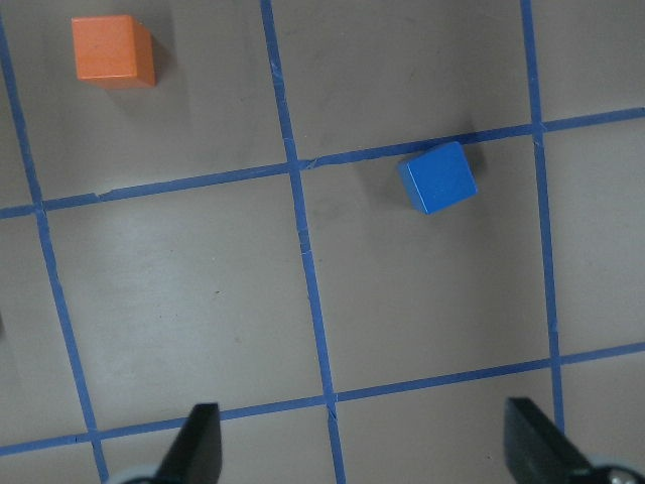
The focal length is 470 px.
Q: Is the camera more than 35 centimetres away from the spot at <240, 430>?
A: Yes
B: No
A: A
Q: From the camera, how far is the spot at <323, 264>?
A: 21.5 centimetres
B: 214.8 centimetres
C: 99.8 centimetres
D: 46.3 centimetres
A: D
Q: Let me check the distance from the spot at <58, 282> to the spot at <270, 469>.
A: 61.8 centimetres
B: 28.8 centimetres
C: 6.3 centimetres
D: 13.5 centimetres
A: B
